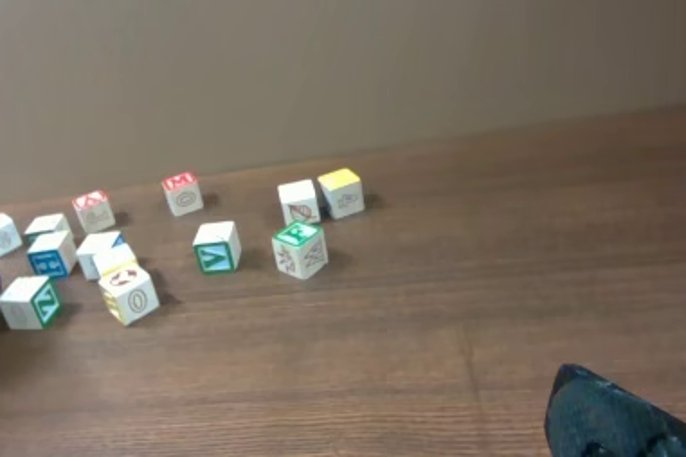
**Is the football cube near (49, 252) neither right of the centre nor in the exact middle of the photo?**
yes

**If we keep only the pixel columns to the left of the football cube near (49, 252)'s center, is the green-faced cube near (297, 243)'s center kept?**
no

**Suppose a hand presses on the camera-view right side of the pale cube near (29, 299) and shoves it sideways; will the pale cube near (29, 299) go away from the gripper or toward the gripper?**
away from the gripper

**If a cover slid in from the right edge of the image, would the green-faced cube near (297, 243) be hidden before or after the pale cube near (29, 299)?**
before

